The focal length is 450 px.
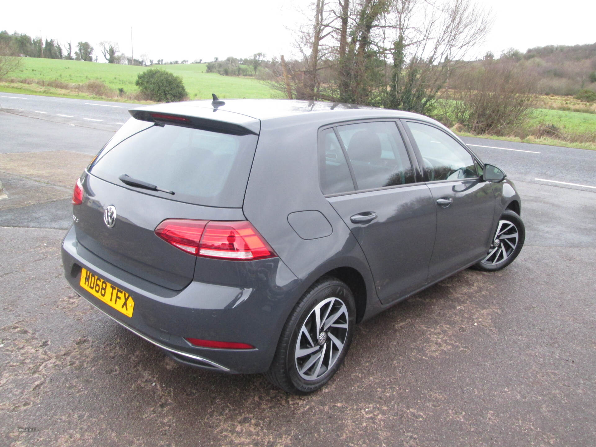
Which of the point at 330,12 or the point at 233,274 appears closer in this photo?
the point at 233,274

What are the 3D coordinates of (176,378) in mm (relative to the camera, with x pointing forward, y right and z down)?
(2695, -733, 934)

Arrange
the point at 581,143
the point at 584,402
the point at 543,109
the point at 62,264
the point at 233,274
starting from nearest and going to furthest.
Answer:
1. the point at 233,274
2. the point at 584,402
3. the point at 62,264
4. the point at 581,143
5. the point at 543,109

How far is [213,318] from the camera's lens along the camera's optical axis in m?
2.13

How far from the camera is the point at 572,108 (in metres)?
37.7

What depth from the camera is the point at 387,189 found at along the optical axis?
295 cm

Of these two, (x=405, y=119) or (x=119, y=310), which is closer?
(x=119, y=310)

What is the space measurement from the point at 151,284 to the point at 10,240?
3140 millimetres

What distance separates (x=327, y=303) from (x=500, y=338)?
1.57 meters

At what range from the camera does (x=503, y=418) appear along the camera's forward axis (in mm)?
2488

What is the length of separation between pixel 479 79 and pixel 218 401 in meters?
19.2

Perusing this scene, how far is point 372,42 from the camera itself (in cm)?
1673

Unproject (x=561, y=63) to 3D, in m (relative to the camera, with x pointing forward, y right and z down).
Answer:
(47.84, 28.15, -17.12)

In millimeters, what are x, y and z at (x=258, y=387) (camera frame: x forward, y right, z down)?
(2676, -238, 981)

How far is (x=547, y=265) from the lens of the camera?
15.5ft

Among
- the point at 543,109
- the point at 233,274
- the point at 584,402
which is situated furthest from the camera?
the point at 543,109

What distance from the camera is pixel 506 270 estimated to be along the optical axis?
4.60 meters

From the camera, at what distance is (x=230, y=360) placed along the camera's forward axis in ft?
7.34

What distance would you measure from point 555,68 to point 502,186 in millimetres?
48126

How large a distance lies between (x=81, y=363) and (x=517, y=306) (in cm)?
337

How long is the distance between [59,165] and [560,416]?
8.32 meters

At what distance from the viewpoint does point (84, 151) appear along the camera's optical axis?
32.0 ft
